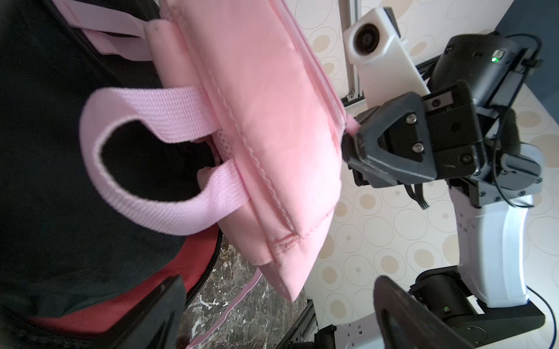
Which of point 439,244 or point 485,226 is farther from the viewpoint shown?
point 439,244

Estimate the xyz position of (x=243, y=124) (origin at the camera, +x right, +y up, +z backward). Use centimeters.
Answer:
(-1.6, 2.2, -9.0)

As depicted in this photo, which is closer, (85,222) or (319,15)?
(85,222)

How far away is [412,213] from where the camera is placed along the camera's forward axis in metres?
0.736

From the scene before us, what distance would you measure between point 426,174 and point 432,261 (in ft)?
2.504

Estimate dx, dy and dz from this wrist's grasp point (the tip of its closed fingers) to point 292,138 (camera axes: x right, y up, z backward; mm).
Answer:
(7, 67, -1)

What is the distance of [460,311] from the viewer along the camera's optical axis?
0.991 ft

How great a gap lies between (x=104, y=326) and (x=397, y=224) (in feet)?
2.762

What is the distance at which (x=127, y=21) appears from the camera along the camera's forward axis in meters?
0.233

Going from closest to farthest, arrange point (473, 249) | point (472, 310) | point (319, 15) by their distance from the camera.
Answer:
1. point (473, 249)
2. point (472, 310)
3. point (319, 15)

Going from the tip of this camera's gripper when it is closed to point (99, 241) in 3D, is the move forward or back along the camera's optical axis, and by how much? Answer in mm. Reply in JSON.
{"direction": "forward", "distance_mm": 54}

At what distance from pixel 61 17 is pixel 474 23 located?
1068mm

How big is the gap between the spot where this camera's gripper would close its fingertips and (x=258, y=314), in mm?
402

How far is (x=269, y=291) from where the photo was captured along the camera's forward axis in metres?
0.489

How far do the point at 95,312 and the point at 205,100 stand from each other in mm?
180

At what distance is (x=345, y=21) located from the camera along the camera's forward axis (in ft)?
1.908

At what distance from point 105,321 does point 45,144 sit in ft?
0.444

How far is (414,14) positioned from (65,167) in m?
0.881

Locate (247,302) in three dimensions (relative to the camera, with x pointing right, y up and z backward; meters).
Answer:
(-0.061, -0.241, -0.391)

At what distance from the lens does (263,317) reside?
0.437 metres

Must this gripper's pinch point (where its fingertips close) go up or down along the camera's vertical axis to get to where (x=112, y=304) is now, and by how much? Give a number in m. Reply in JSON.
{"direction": "down", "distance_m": 0.050}

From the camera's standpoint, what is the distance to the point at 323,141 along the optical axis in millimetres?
103

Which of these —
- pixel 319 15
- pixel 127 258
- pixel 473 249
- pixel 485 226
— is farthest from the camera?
pixel 319 15

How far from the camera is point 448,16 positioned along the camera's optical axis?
63.3cm

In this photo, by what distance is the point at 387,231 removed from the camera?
2.466 ft

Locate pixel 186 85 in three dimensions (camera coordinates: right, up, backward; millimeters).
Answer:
(-43, 39, -93)

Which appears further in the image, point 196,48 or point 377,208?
point 377,208
